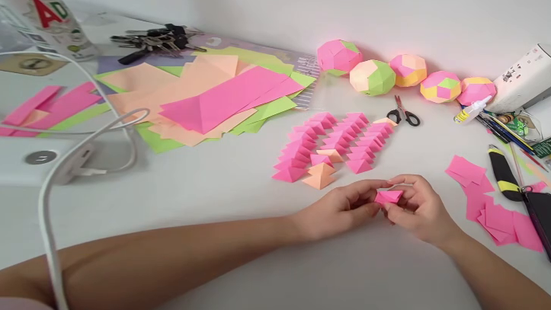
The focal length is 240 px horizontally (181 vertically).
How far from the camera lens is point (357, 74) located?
1.435 ft

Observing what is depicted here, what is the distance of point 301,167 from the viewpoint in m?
0.381

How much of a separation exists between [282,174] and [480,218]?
0.324 meters

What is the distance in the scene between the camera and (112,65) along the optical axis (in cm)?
50.0

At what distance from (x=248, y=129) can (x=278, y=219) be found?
20.3 centimetres

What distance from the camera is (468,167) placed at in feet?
1.226

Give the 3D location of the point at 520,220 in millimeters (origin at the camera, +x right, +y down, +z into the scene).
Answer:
(392, 160, 311)

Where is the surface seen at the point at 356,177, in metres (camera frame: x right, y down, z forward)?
(0.119, 0.049, 0.375)

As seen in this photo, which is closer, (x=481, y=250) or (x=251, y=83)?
(x=481, y=250)

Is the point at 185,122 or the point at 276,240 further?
the point at 185,122

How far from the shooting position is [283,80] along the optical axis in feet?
1.601

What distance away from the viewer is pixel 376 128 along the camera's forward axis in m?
0.411

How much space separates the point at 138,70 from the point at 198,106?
0.129m

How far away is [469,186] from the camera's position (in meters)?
0.351

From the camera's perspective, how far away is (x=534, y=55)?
1.015 feet

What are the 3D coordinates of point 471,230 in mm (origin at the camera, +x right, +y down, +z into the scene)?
(282, 161, 311)

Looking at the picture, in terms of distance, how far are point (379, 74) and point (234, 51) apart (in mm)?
303

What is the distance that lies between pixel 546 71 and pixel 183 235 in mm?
656

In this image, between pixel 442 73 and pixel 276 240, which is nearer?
pixel 276 240

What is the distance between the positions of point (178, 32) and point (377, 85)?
40.4 cm

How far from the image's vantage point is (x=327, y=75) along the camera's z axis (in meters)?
0.502
